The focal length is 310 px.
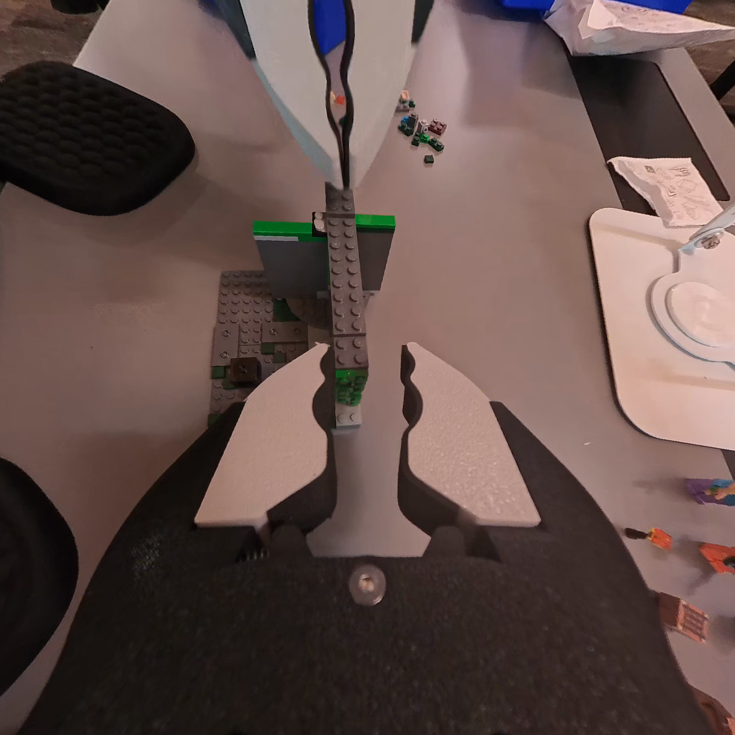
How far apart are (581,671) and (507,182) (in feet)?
1.213

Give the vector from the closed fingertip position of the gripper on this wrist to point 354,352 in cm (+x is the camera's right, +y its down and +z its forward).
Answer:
(-0.6, 0.1, 0.3)

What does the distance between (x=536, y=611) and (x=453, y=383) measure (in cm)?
6.4

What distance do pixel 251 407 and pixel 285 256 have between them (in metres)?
0.125

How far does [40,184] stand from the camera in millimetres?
238

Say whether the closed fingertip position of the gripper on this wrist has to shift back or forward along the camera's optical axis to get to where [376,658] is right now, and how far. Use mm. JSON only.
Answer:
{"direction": "back", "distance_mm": 102}

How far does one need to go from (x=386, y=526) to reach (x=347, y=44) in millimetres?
233

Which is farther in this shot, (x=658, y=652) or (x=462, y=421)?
(x=462, y=421)

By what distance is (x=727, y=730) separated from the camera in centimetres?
15.2

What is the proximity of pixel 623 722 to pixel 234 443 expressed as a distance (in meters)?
0.081

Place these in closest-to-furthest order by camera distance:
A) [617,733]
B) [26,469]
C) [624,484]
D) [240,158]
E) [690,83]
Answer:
[617,733], [26,469], [624,484], [240,158], [690,83]

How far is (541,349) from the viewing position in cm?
24.6

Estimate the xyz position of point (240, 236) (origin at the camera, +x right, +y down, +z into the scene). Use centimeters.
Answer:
(-10.5, -10.9, 25.6)

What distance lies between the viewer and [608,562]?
56 mm

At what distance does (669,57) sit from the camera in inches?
17.04

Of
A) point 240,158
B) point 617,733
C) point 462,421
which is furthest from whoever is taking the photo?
point 240,158

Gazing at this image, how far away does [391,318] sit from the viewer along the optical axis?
24.3 centimetres

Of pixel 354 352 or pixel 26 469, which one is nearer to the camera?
pixel 354 352

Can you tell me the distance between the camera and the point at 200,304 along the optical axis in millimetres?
231

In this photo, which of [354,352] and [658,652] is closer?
[658,652]

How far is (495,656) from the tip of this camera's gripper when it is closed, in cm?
11.4

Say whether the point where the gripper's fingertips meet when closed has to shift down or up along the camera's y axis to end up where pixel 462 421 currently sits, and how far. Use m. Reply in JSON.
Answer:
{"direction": "down", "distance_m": 0.024}

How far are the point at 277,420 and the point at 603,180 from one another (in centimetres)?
42.2

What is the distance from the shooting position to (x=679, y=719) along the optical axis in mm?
40

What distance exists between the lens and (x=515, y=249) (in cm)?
28.1

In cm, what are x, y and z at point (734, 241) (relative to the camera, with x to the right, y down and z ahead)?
(36.4, -12.5, 30.6)

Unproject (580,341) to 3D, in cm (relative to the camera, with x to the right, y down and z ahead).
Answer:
(17.4, -2.1, 25.2)
